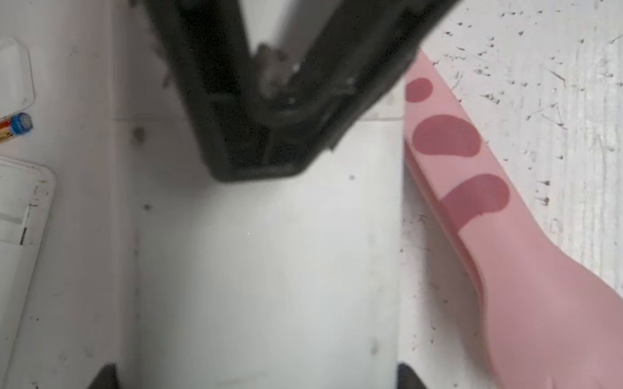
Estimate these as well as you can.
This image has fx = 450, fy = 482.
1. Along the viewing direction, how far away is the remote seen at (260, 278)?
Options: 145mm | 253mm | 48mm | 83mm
83mm
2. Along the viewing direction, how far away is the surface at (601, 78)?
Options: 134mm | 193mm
193mm
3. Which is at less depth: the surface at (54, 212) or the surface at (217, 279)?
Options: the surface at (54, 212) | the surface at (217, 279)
the surface at (217, 279)
